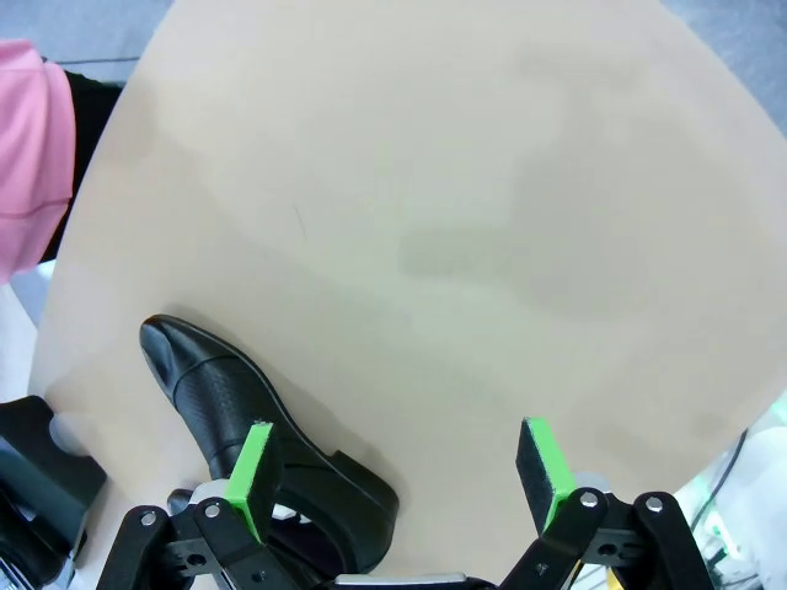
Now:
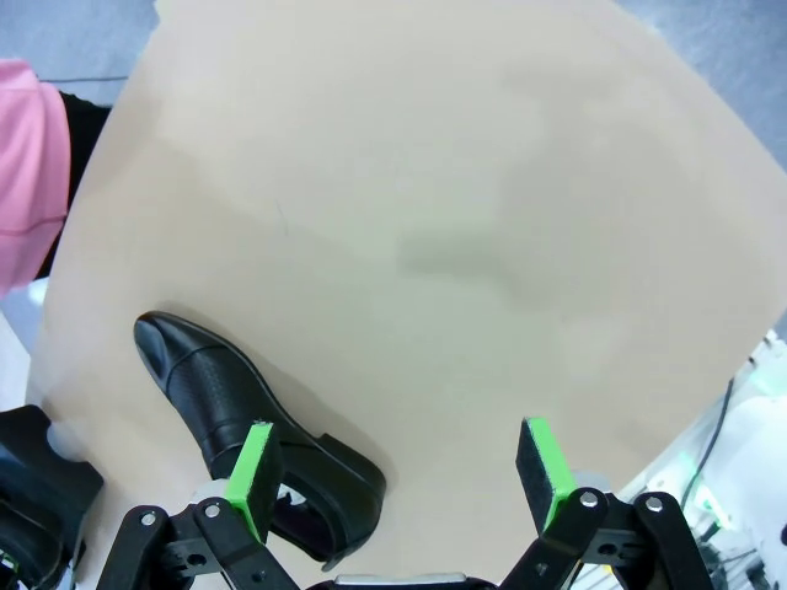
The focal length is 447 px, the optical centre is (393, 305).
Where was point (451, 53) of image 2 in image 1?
[494, 54]
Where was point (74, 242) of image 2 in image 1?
[79, 235]
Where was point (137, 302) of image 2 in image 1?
[143, 304]
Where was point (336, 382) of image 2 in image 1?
[352, 400]
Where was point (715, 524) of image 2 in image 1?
[722, 550]
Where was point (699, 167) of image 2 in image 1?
[747, 197]
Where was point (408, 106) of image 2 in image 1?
[444, 110]
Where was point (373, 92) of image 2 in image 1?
[405, 92]
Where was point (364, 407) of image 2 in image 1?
[380, 427]
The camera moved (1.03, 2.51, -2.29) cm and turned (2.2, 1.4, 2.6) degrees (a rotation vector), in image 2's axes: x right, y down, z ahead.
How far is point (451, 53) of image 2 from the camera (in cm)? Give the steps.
Same point in image 1: (494, 54)
Lens distortion: too large to triangulate
Estimated depth ≈ 28.4 cm
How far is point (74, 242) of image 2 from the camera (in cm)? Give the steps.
Same point in image 1: (79, 235)
Lens distortion: too large to triangulate
Estimated depth ≈ 40.0 cm
